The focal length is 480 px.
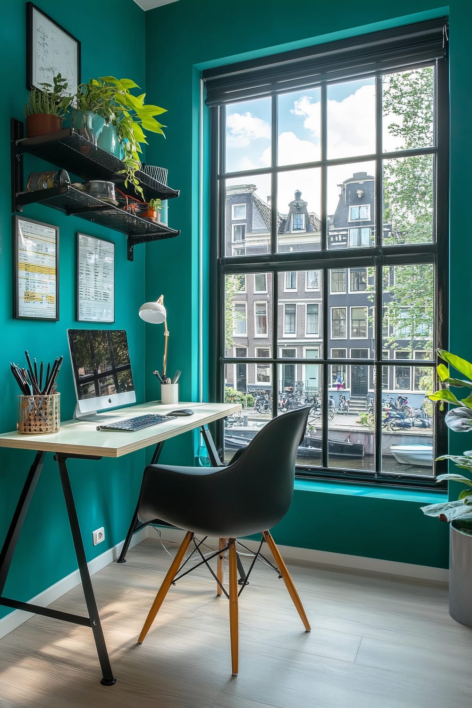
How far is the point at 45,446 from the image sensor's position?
1.67 metres

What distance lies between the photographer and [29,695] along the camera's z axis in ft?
5.26

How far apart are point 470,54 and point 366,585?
2603 millimetres

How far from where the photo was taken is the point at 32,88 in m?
2.07

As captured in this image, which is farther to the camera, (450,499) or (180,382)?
(180,382)

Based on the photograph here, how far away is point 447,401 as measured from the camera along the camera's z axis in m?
2.12

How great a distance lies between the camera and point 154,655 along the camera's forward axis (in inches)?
70.8

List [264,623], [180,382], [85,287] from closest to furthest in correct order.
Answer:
1. [264,623]
2. [85,287]
3. [180,382]

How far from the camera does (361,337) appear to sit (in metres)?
2.69

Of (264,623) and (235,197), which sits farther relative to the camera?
(235,197)

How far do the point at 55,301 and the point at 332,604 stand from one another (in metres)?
1.85

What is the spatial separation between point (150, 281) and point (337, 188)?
1229mm

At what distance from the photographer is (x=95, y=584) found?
2.35m

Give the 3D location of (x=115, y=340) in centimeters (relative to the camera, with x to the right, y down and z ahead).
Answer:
(-63, -7, 252)

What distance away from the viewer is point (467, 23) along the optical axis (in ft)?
7.55

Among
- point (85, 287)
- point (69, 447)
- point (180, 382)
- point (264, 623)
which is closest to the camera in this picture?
point (69, 447)

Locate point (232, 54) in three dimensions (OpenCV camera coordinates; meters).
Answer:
(-0.02, -1.72, 2.78)

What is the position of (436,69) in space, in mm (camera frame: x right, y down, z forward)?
(1048, -1485, 2521)

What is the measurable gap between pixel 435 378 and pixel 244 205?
1.51 m

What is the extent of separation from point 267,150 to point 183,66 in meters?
0.70

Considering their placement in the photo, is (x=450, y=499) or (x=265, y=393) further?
(x=265, y=393)

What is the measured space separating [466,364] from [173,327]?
5.31 feet

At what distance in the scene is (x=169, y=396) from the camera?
2.75 meters
